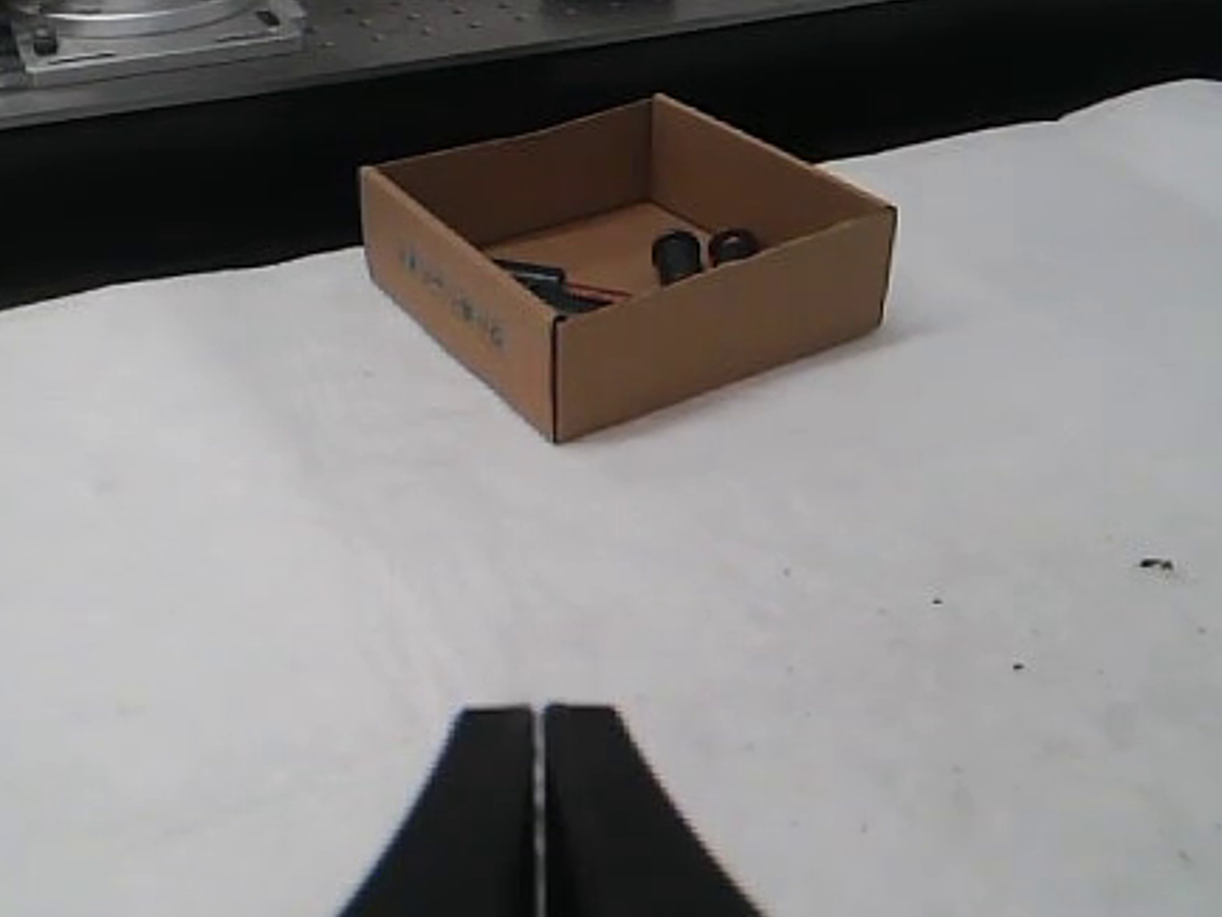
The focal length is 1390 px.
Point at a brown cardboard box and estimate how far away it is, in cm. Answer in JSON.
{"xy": [582, 196], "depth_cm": 61.5}
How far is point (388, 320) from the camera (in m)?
0.551
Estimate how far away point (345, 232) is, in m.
0.671
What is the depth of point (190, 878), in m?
0.330
